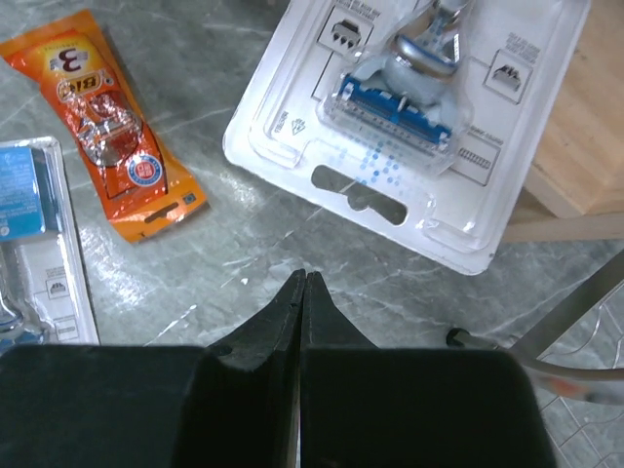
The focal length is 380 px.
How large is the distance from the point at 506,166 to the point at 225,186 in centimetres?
24.8

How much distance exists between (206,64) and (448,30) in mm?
263

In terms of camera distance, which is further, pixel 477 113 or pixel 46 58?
pixel 46 58

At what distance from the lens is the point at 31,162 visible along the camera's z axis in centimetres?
29.1

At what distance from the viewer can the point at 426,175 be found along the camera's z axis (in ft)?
0.443

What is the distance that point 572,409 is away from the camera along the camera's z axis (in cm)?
38.2

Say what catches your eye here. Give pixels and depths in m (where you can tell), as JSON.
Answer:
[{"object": "shelf", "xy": [575, 117], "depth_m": 0.146}, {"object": "clear razor pack", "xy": [409, 128]}]

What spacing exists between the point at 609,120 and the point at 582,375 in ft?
0.502

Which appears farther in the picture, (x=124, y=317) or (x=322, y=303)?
(x=124, y=317)

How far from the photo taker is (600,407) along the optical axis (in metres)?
0.387

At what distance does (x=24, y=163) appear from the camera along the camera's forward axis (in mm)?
290

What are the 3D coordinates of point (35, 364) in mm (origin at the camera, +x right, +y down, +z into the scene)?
(-24, 11, 33)

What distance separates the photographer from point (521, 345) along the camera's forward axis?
1.026 feet

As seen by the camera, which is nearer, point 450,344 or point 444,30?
point 444,30

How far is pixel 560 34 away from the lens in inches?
5.70

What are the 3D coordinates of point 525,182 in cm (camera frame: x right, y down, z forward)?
(8.1, -1.9, 15.1)

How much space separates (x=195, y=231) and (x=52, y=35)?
0.184 m

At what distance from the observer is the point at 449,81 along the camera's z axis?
12.9 centimetres
